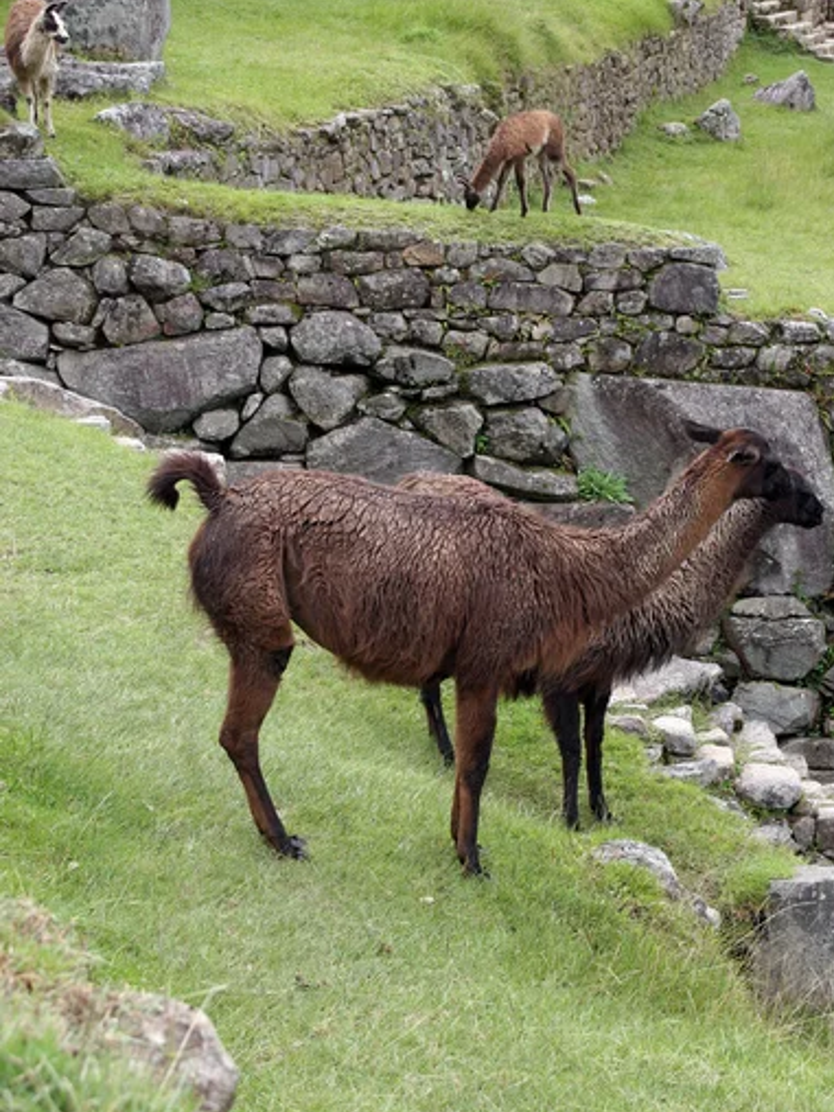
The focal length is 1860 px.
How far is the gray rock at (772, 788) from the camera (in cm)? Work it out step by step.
Edge pixels: (734, 787), (802, 787)
True size ≈ 35.5 cm
Size in pixels = 802 - 734 = 68 px
Depth = focal length × true size / size in pixels = 1860 × 35.5 / 68 = 971.0 cm
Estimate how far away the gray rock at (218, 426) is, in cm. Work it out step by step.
Edge pixels: (192, 425), (239, 425)
True size ≈ 30.6 cm
Size in pixels = 239 - 192 = 47 px
Depth = focal length × true size / size in pixels = 1860 × 30.6 / 47 = 1211.0 cm
